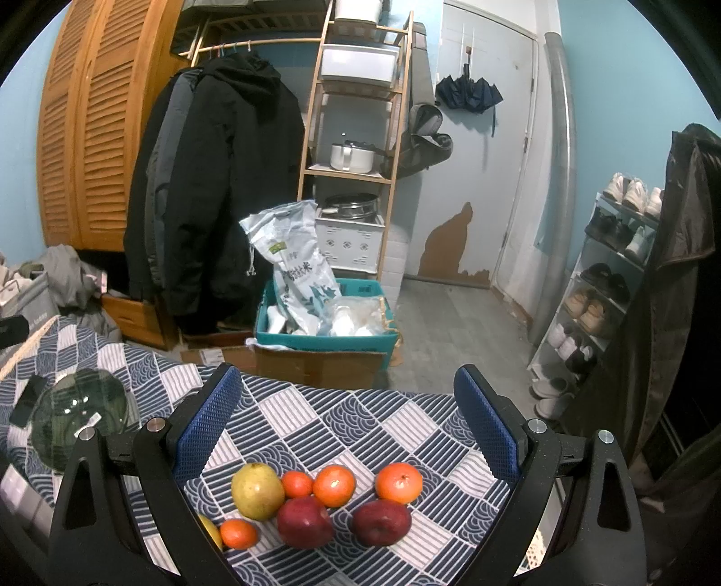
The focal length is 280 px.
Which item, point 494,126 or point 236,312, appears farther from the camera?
point 494,126

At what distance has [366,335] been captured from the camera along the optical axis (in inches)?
27.11

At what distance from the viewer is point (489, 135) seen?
1370 mm

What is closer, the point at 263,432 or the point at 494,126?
the point at 263,432

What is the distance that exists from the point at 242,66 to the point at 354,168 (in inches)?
19.40

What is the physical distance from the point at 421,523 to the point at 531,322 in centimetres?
155.9

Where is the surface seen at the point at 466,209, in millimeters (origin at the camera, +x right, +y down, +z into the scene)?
(750, -526, 1612)

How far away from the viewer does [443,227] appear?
1.677m

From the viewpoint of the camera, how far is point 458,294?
1.742m

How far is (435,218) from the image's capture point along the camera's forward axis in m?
1.650

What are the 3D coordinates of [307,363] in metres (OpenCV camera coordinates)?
(-0.104, 0.179, 0.680)

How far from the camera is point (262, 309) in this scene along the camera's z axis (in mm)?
701

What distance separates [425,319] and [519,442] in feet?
4.716

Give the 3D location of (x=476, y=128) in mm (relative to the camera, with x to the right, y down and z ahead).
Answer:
(774, -991, 1352)

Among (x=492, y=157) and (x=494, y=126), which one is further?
(x=492, y=157)

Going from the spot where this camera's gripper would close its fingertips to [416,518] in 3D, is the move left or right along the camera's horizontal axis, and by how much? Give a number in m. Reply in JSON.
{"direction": "right", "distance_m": 0.095}

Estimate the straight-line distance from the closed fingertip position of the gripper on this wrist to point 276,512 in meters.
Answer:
0.284

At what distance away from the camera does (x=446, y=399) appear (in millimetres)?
467

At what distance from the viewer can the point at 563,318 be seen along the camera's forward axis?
927 mm

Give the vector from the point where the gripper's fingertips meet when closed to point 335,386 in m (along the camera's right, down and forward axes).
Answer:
(-0.039, 0.227, 0.616)

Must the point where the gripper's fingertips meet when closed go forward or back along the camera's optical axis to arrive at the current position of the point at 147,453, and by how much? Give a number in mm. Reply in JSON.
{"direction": "back", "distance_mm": 76}

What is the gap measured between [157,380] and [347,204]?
79.5cm

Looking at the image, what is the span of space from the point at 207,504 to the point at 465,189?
6.032ft

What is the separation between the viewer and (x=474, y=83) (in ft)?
3.634

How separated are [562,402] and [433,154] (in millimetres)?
1083

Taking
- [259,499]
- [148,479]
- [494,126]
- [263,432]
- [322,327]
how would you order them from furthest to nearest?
[494,126] → [322,327] → [263,432] → [259,499] → [148,479]

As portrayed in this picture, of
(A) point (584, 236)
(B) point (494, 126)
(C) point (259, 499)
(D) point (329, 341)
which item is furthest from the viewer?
(B) point (494, 126)
